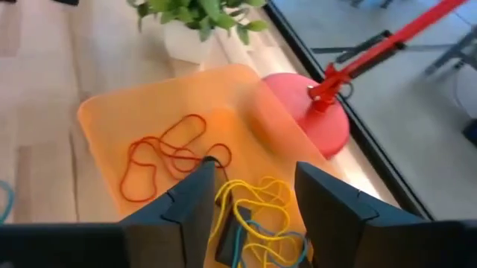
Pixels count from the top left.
Along the direction of approach, how far does the orange bin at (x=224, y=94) lie ahead of the tips?
A: 214 mm
B: 362 mm
A
Should the TCP slide left or right to align with the orange bin?
A: left
B: right
A
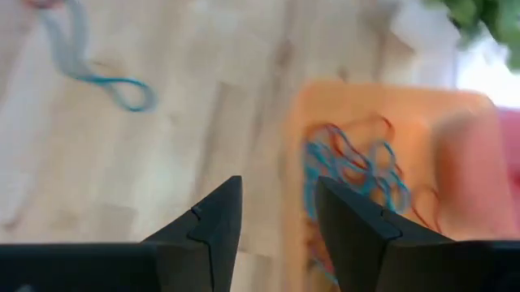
Along the direction of approach, how far does the orange bin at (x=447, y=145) lie ahead of the tips?
A: 302 mm
B: 989 mm
C: 546 mm
D: 167 mm
D
Should the TCP slide left or right to align with the orange bin?
A: left
B: right
B
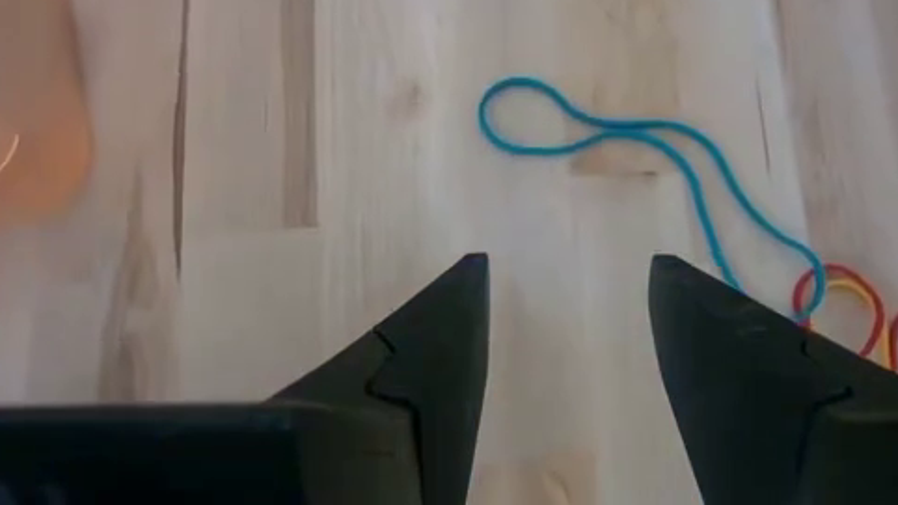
Along the direction of approach, how far does the translucent orange bin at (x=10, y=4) lie ahead of the tips?
A: 358 mm
B: 75 mm
C: 164 mm
B
Should the TCP slide left or right to align with the translucent orange bin?
A: right
B: left
B
